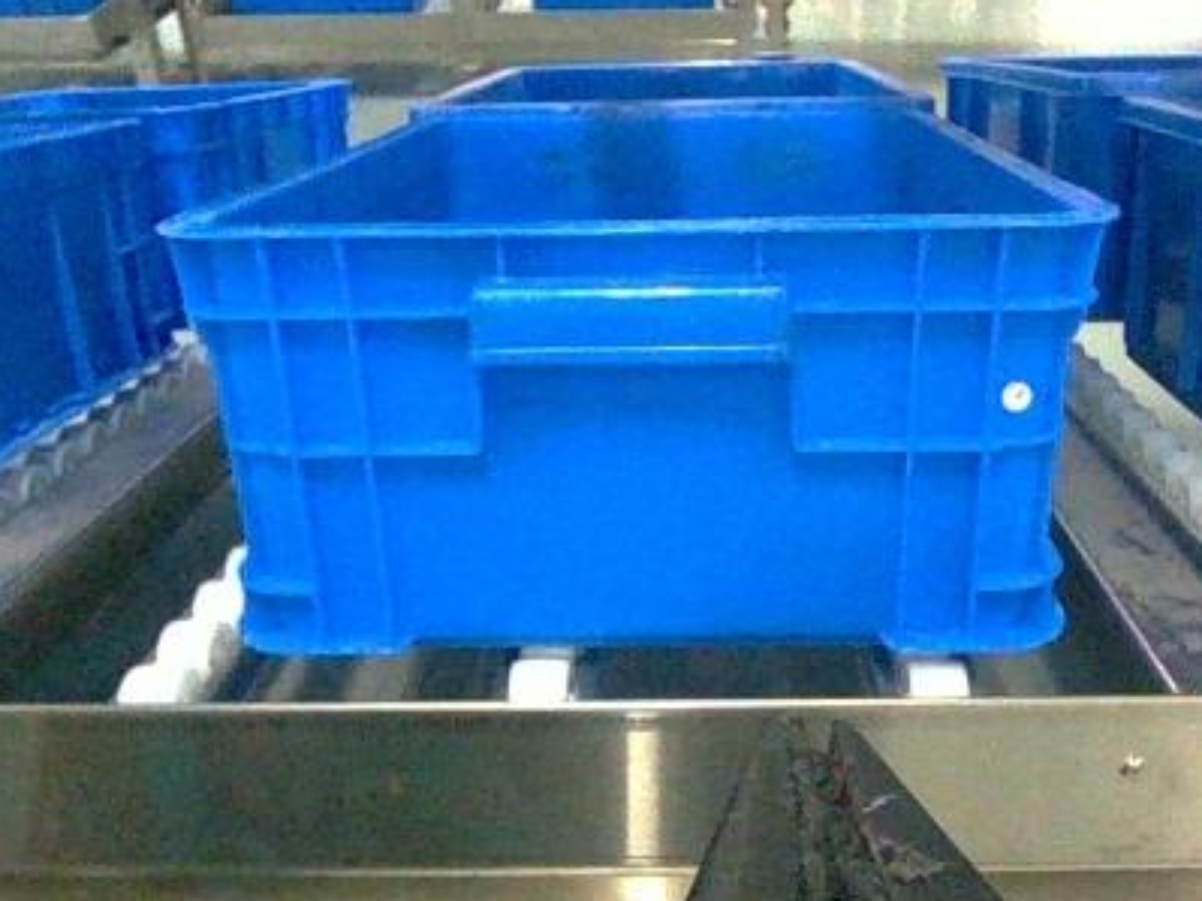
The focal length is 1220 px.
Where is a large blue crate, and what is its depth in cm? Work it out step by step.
Pixel: (721, 384)
Endpoints: (219, 378), (1065, 374)
Size in the image = √((1065 - 219)² + (378 - 374)²) = 846 px
Real size ≈ 28.5 cm
Depth = focal length × real size / size in the image = 1220 × 28.5 / 846 = 41.1 cm
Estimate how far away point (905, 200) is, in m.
0.750
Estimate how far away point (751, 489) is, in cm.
41.7
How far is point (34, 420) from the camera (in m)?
0.689
